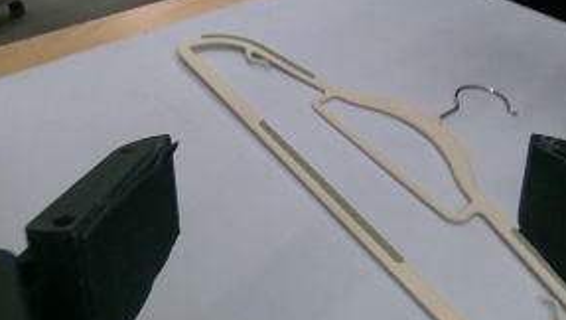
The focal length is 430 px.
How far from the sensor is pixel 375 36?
438 millimetres

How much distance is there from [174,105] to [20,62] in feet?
0.627

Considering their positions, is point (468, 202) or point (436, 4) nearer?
point (468, 202)

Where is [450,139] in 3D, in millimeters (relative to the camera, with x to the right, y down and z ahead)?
(130, -16, 326)

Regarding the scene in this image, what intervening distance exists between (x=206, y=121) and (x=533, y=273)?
0.247 m

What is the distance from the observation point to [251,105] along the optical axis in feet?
1.159

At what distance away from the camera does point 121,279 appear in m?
0.076

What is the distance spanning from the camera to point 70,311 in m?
0.069

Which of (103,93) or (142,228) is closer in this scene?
(142,228)

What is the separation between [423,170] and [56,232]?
0.906ft

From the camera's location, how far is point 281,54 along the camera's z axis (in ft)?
1.345

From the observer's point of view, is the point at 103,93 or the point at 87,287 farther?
the point at 103,93

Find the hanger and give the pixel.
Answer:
(324, 184)

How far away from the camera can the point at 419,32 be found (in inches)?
17.60

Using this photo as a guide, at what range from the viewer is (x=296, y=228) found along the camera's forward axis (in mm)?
270

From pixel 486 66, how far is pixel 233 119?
25.4 centimetres

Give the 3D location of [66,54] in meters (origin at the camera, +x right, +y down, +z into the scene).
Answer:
(-0.219, -0.107, 0.436)

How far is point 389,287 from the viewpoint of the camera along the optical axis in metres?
0.242
